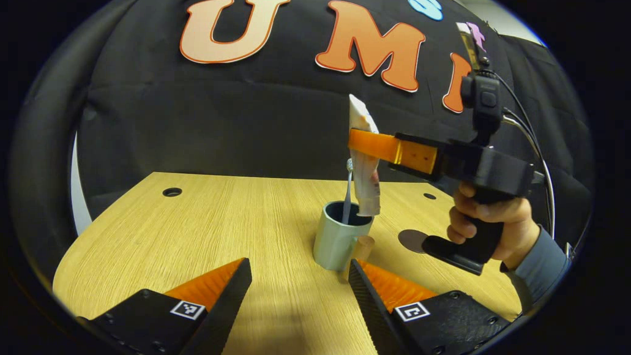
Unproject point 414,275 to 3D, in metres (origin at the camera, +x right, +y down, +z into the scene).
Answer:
(0.190, 0.206, 0.293)

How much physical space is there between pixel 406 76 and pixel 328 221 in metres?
0.607

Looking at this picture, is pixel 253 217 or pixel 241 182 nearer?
pixel 253 217

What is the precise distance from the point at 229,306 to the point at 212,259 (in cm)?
21.8

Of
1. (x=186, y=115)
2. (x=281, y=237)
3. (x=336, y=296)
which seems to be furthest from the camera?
(x=186, y=115)

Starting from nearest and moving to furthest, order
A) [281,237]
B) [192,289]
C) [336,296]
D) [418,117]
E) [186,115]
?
1. [192,289]
2. [336,296]
3. [281,237]
4. [186,115]
5. [418,117]

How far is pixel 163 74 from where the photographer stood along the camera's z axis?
0.370 metres

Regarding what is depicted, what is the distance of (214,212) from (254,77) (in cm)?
41.3

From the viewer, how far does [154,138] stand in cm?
45.9

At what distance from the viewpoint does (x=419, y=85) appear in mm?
560

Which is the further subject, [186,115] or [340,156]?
[340,156]

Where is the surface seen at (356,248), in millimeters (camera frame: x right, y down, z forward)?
(56, 108, 243)

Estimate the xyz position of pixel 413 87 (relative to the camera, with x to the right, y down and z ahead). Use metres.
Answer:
(0.350, -0.353, 0.559)

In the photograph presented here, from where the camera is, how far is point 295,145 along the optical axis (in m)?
0.590

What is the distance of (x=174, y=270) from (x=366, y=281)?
11.02 inches

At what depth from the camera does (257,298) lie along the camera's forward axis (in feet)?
0.693

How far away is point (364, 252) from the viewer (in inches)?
9.28

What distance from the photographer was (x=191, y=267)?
9.05 inches

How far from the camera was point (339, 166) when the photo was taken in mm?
664

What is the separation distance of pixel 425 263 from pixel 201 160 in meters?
0.682

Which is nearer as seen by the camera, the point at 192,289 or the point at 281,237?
the point at 192,289

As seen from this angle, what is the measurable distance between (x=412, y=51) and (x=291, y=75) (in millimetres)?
444

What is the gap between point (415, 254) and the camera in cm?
35.5
